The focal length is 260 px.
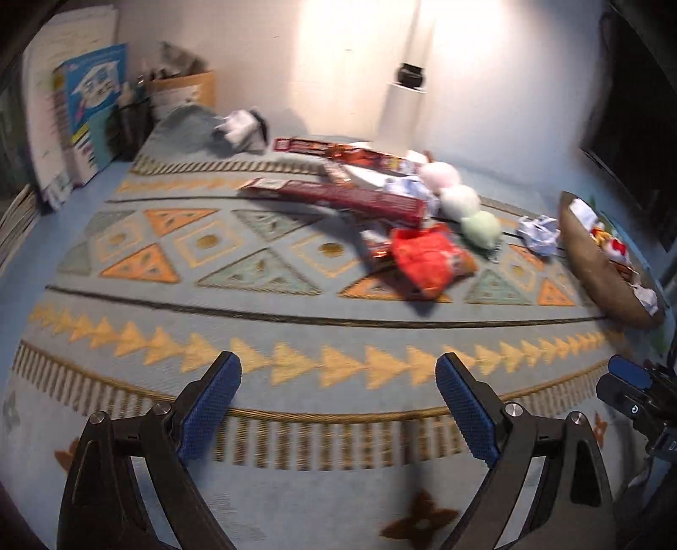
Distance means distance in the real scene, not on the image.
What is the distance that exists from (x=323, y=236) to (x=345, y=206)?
3.1 cm

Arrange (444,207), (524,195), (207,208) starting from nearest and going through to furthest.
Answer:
(207,208) → (444,207) → (524,195)

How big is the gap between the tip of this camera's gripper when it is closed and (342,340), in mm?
24

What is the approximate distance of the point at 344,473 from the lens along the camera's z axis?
104mm

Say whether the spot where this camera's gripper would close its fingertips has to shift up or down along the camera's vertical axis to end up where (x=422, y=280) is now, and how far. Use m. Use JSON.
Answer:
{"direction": "up", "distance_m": 0.036}

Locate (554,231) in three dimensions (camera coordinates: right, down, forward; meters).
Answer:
(0.275, -0.065, 0.238)

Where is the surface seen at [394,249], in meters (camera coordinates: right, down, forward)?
(0.040, -0.022, 0.172)

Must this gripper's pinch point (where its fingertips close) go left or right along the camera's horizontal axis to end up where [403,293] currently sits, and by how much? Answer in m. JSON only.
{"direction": "right", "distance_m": 0.049}

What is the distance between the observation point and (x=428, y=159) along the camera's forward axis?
258mm

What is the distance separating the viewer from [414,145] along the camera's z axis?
1.218 ft

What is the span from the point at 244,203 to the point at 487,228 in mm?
236

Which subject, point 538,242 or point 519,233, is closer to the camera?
point 538,242

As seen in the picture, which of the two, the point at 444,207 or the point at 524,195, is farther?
the point at 524,195

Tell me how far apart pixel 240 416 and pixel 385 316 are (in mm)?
109

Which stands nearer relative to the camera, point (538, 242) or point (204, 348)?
point (204, 348)

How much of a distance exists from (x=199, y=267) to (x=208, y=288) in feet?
0.08

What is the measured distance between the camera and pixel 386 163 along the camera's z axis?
0.26 metres

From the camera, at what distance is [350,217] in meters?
0.21

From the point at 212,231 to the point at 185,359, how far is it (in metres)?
0.11

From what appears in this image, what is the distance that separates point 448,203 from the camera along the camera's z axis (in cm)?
23.5

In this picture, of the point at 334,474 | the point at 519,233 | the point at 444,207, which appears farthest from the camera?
the point at 519,233

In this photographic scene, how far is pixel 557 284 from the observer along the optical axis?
229mm

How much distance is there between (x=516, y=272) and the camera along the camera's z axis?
225 millimetres

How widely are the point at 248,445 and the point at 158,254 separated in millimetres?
160

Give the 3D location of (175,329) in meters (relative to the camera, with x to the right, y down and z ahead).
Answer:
(-0.100, 0.030, 0.139)

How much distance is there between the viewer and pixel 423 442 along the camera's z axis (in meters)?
0.12

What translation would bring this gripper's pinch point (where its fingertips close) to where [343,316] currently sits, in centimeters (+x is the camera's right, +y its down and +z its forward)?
(0.5, -1.3, 3.5)
